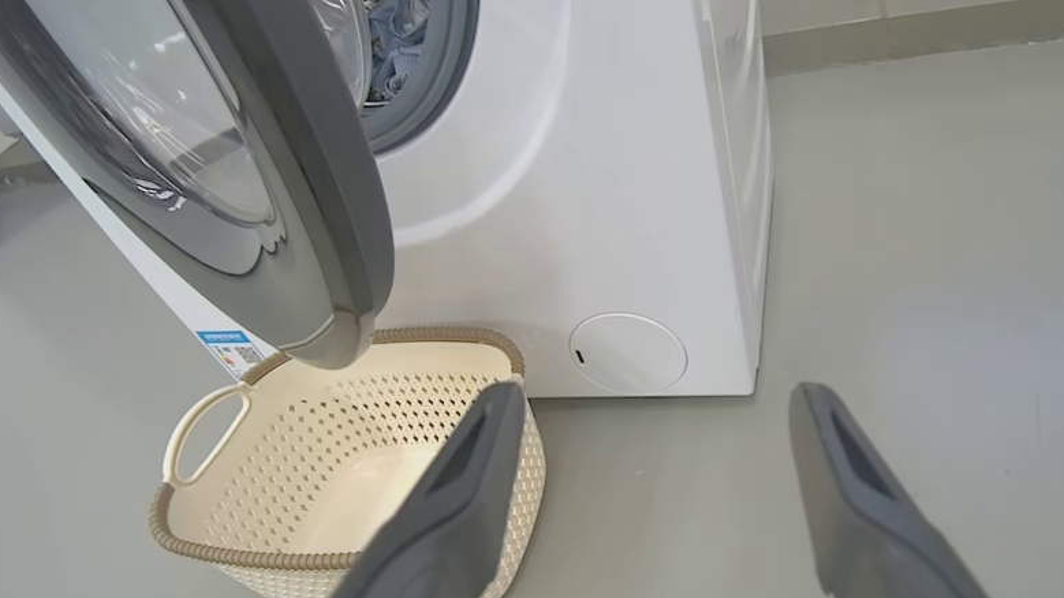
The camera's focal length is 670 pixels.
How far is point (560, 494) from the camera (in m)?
0.591
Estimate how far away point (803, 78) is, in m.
1.161
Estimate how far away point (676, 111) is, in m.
0.430
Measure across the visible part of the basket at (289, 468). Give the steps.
Actual size: about 23.5 cm
Edge pixels: (207, 562), (414, 328)
Apparent size = sqrt((414 - 207)^2 + (562 - 328)^2) = 312 px
